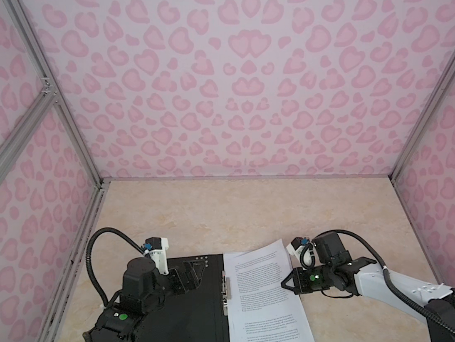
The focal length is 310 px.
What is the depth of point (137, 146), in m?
1.154
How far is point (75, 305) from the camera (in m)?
0.916
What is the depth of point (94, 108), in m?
1.028
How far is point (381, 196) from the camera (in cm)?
118.3
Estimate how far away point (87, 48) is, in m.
0.892
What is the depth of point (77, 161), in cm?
114.0
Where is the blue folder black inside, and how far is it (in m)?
(191, 323), 0.877 m
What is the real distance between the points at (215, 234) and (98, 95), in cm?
58.6
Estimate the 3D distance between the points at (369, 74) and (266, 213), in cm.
55.0
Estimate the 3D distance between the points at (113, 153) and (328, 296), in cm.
90.2
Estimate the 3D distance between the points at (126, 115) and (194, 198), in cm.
37.3
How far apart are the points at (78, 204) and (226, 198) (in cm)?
55.0
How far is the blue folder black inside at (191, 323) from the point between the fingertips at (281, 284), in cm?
27.8
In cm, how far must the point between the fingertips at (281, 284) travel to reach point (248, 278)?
11.3
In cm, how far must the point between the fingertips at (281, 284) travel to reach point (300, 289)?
11.3
